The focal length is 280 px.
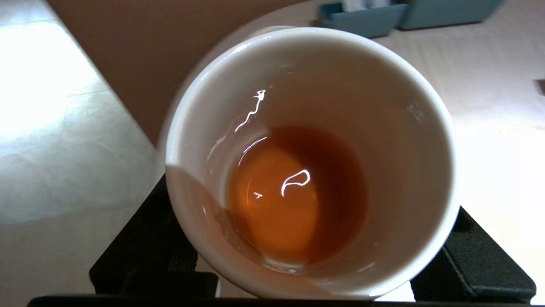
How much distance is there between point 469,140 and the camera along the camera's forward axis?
0.361 metres

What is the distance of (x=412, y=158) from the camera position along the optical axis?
10.6 cm

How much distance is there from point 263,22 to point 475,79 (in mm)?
343

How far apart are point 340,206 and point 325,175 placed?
0.056 feet

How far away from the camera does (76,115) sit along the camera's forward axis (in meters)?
1.247

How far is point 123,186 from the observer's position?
1114 mm

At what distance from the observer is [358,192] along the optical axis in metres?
0.137

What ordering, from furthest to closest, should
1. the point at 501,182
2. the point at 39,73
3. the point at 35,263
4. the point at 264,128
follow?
the point at 39,73 → the point at 35,263 → the point at 501,182 → the point at 264,128

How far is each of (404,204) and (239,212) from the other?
7.5 cm

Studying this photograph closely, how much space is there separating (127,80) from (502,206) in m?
0.677

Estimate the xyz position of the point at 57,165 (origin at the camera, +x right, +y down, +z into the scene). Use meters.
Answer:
(-0.900, 0.031, 1.146)

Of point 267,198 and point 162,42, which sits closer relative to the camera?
point 267,198

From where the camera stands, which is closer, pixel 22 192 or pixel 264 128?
pixel 264 128

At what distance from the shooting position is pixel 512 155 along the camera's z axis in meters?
0.351

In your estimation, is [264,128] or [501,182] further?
[501,182]

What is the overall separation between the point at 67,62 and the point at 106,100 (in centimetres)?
34.7

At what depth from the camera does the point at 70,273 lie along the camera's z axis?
0.983 m

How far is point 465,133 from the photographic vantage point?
366 millimetres

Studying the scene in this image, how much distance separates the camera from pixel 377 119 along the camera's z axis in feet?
0.379

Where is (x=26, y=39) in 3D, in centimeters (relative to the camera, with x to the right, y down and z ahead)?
(-129.1, -62.2, 143.9)

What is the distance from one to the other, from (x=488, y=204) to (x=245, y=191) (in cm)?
32.2

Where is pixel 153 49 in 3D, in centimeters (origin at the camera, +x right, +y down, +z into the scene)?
(-23.1, -21.1, 53.4)

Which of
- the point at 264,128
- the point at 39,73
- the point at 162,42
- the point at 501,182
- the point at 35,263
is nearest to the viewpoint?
the point at 264,128
